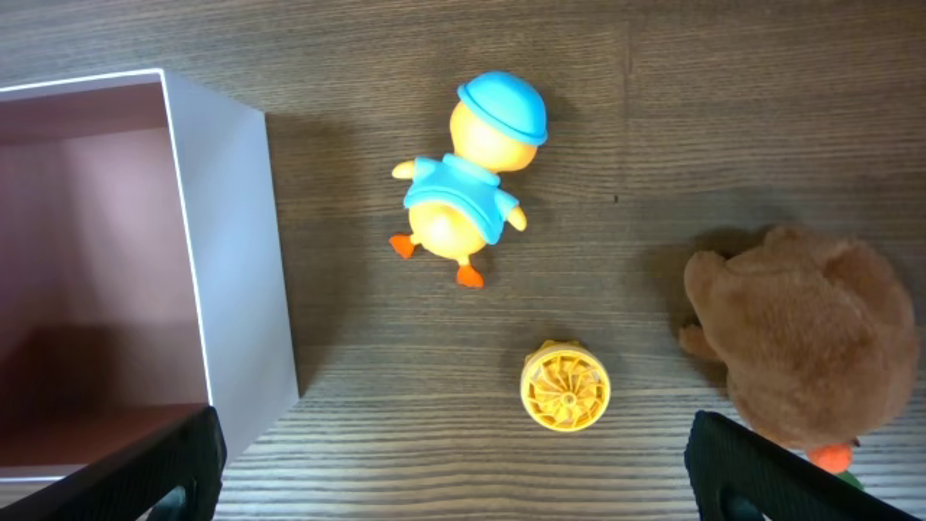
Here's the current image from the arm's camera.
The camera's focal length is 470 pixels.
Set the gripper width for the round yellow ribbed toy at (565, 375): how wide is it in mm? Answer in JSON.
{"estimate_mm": 50}
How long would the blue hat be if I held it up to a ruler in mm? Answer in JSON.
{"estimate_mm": 46}
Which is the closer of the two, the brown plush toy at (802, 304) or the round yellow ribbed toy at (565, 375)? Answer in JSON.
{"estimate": "brown plush toy"}
